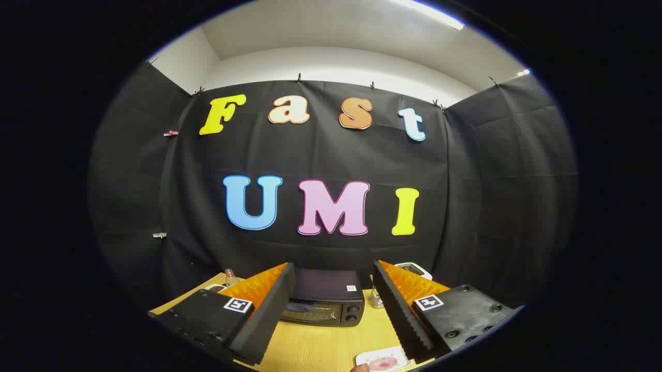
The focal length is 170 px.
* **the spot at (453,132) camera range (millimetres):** 1026
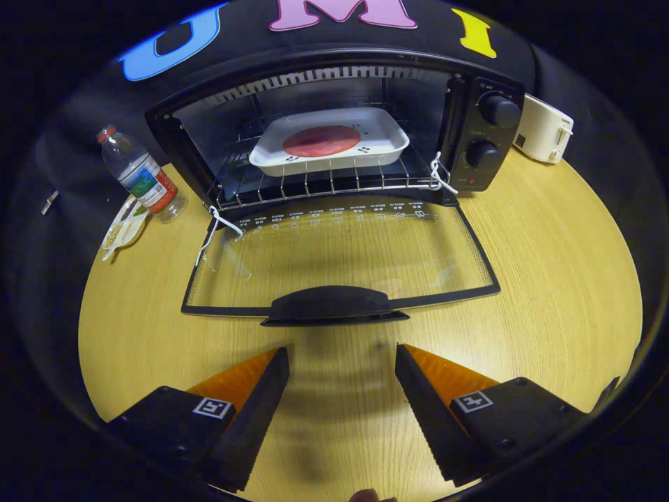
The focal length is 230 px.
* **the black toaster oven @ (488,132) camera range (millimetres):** 152
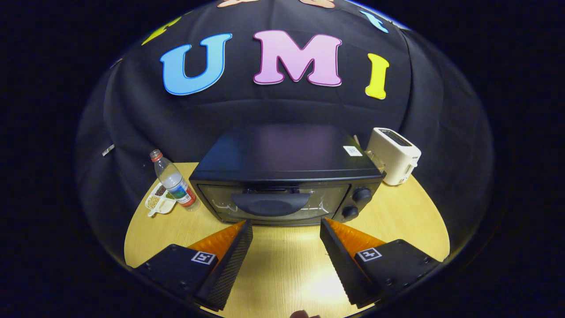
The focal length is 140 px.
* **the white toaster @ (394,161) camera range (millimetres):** 374
